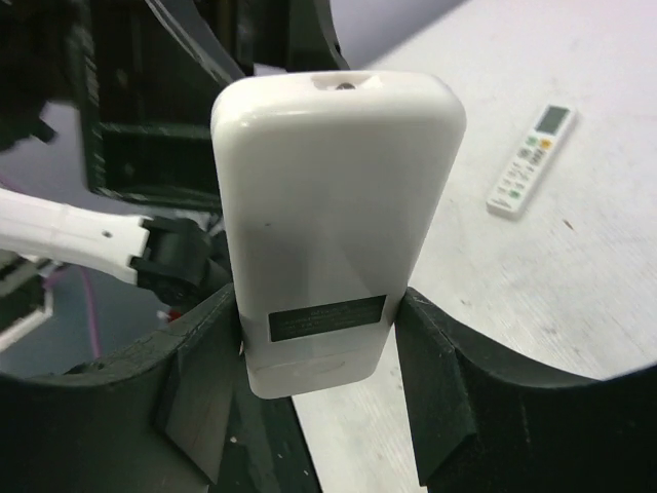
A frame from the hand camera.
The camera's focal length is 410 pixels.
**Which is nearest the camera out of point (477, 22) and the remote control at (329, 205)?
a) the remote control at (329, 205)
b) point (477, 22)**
a

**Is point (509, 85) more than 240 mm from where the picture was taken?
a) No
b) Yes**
b

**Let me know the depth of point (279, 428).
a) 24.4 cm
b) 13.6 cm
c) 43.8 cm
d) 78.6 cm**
c

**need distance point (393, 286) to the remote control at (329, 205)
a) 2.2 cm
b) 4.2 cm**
b

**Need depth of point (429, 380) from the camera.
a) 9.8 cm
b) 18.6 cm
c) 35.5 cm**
a

